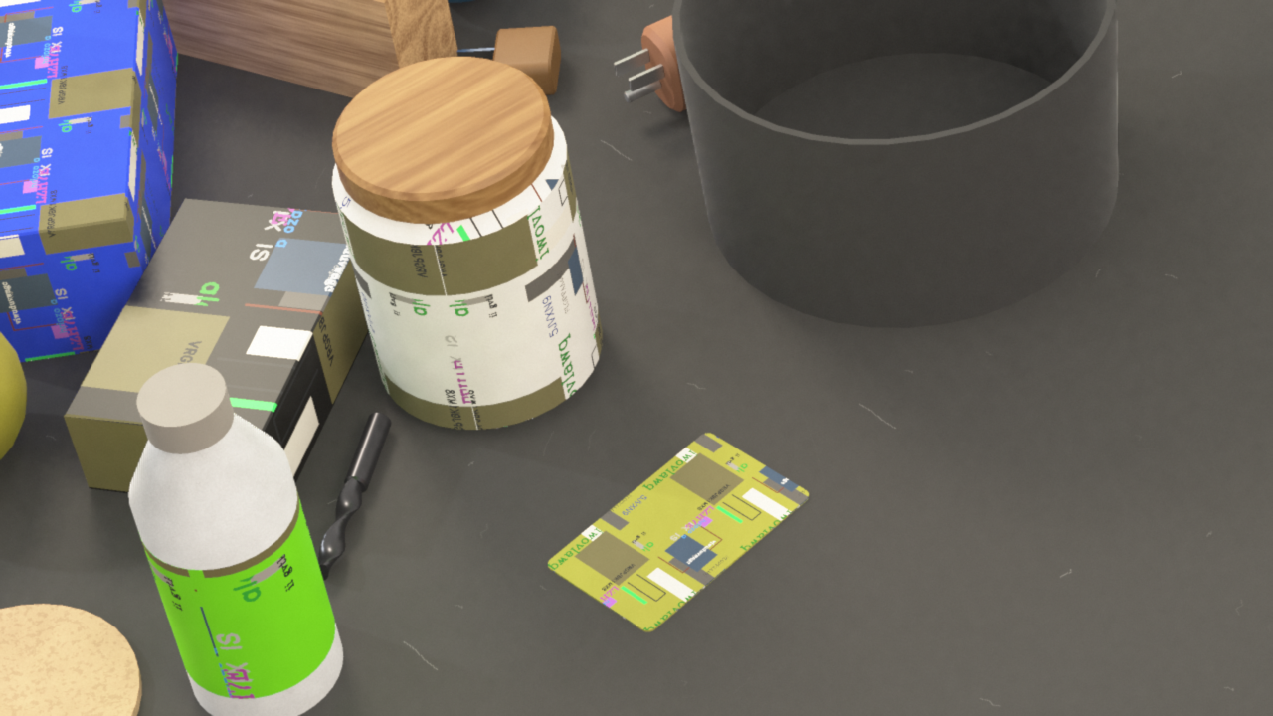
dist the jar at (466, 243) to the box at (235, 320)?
0.12 m.

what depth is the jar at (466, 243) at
1.22 m.

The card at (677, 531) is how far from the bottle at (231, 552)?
0.18 m.

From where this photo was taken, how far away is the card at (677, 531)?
1.24 m.

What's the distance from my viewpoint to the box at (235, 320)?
1.29 m.

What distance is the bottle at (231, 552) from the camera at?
1.14 m.

